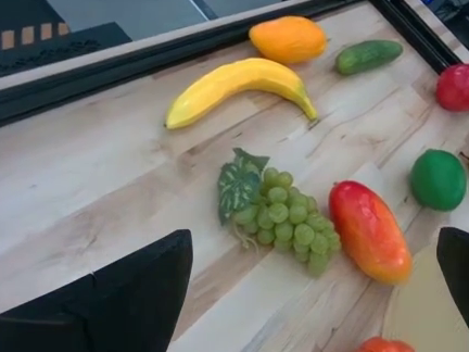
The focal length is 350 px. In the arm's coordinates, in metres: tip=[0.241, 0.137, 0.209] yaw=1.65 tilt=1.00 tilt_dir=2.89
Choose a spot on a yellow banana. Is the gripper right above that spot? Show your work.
Yellow banana: at (252, 73)
Where the gripper would land: (172, 342)
Offset right in the picture: about 0.036 m
Offset up in the picture: about 0.283 m
Picture right, in the arm's axes = (cos(yaw), sin(yaw)) = (cos(1.65), sin(1.65)) = (-0.079, 0.997)
Picture up, in the arm's axes = (-sin(yaw), cos(yaw)) = (-0.997, -0.079)
Move = offset right * picture right + offset up * picture up = 0.036 * (-0.079, 0.997) + 0.283 * (-0.997, -0.079) = (-0.285, 0.014) m
Goal = tip + move = (0.241, 0.137) + (-0.285, 0.014) = (-0.044, 0.151) m
Distance to move = sqrt((-0.285)^2 + 0.014^2) = 0.285 m
Lined up (within 0.02 m)? 0.285 >= 0.02, so no
